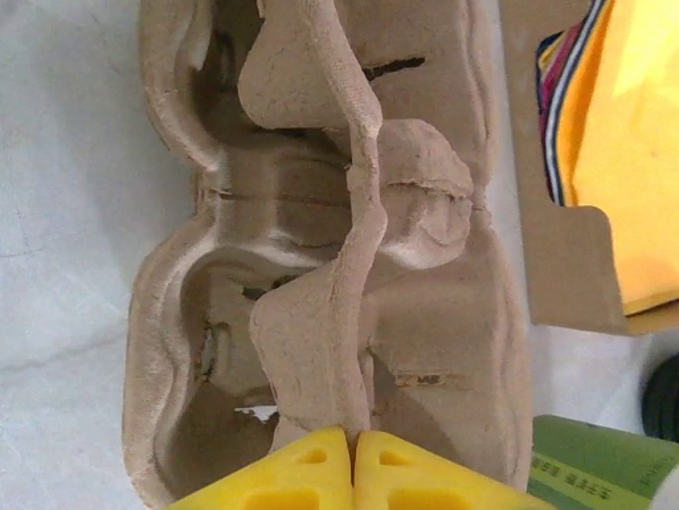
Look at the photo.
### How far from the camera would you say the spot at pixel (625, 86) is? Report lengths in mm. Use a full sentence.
The depth of the spot at pixel (625, 86) is 249 mm.

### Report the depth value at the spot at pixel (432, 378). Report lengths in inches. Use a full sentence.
Seen from the camera, the spot at pixel (432, 378) lies at a depth of 6.6 in.

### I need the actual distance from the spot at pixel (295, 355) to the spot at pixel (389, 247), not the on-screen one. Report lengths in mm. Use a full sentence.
A straight line from the spot at pixel (295, 355) to the spot at pixel (389, 247) would be 33 mm long.

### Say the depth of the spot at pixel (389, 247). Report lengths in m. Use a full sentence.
The distance from the camera to the spot at pixel (389, 247) is 0.123 m.

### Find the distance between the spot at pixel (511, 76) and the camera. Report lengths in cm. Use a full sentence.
In camera coordinates, the spot at pixel (511, 76) has a depth of 26.7 cm.

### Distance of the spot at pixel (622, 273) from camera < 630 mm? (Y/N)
Y

